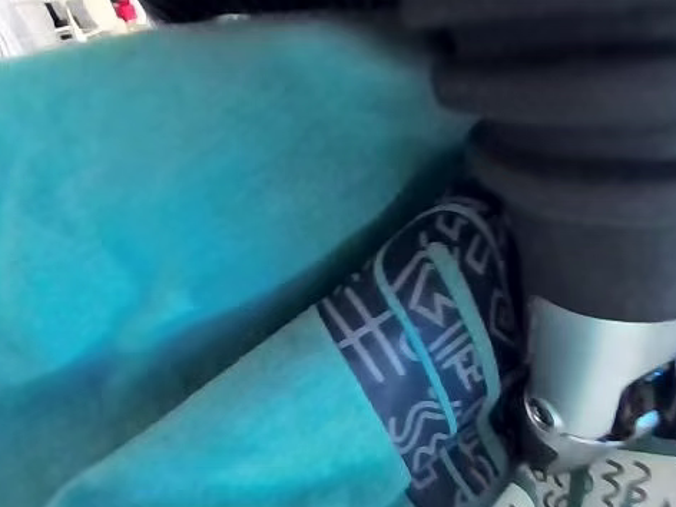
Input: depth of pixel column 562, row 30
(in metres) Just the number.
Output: 0.040
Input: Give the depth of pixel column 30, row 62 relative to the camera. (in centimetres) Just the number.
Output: 7.2
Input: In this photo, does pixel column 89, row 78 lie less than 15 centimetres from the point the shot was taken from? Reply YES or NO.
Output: YES.
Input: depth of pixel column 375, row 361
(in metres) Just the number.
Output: 0.064
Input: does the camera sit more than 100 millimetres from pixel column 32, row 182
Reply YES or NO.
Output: NO.
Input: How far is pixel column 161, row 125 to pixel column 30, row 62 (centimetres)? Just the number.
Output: 2.5
